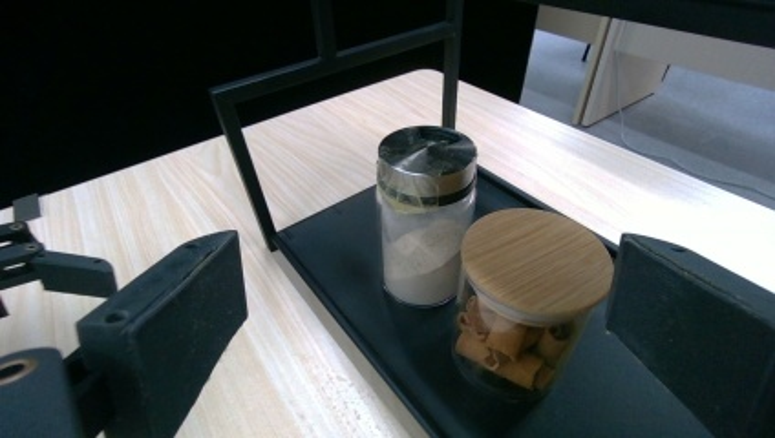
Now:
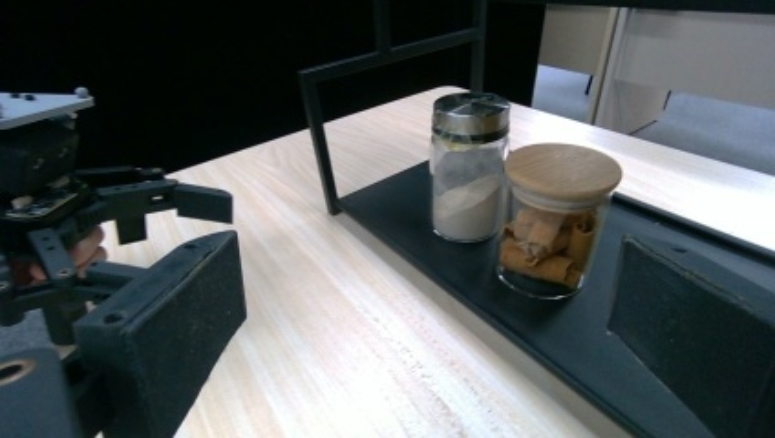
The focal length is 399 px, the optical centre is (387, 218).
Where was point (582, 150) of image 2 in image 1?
[563, 226]
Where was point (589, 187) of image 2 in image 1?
[566, 304]
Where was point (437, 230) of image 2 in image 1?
[388, 289]
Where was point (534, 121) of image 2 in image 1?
[519, 122]
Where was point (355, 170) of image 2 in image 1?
[306, 185]
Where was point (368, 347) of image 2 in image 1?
out of view
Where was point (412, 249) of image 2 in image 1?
[355, 313]
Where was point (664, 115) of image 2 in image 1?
[662, 88]
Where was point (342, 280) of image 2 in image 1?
[269, 351]
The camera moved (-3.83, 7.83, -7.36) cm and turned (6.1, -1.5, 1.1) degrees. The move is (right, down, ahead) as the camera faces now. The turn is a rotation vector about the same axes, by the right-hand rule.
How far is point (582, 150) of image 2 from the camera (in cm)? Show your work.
Match in image 1: (563, 226)
Lens distortion: small
Corrected for the turn = (563, 226) rotated by (-6.1, 1.5, -1.1) degrees = (578, 266)
Disparity in y = 266 - 150 = 116 px
Pixels from centre = 266 - 218 = 48 px
Depth = (focal length × move down - pixels from centre × move ahead) / disparity = (399 × 7.83 - 48 × (-7.36)) / 116 = (3124.17 - (-353.28)) / 116 = 3477.45 / 116 = 30.0 cm
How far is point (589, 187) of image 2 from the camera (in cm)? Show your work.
Match in image 1: (566, 304)
Lens distortion: small
Corrected for the turn = (566, 304) rotated by (-6.1, 1.5, -1.1) degrees = (586, 347)
Disparity in y = 347 - 187 = 160 px
Pixels from centre = 347 - 218 = 129 px
Depth = (focal length × move down - pixels from centre × move ahead) / disparity = (399 × 7.83 - 129 × (-7.36)) / 160 = (3124.17 - (-949.44)) / 160 = 4073.61 / 160 = 25.5 cm
